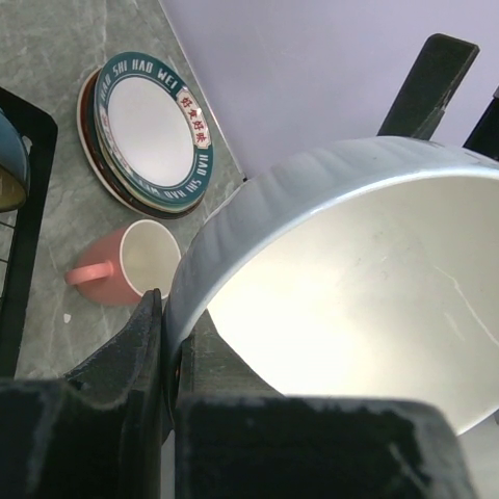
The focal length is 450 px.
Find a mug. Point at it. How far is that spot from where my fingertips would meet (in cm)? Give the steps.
Where the fingertips would meet: pixel (180, 305), depth ≈ 14.9 cm
Mug: pixel (112, 260), depth ≈ 42.9 cm
Forward = object depth - fingertip depth = 42.9 - 14.9 = 28.0 cm
Right of the fingertips ≈ -7.6 cm
Down from the fingertips ≈ -1.0 cm
Straight-line distance = √(forward² + right² + down²) = √(28.0² + (-7.6)² + (-1.0)²) = 29.0 cm
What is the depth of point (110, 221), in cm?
55.6
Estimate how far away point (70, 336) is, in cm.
48.2
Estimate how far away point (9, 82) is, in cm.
49.1
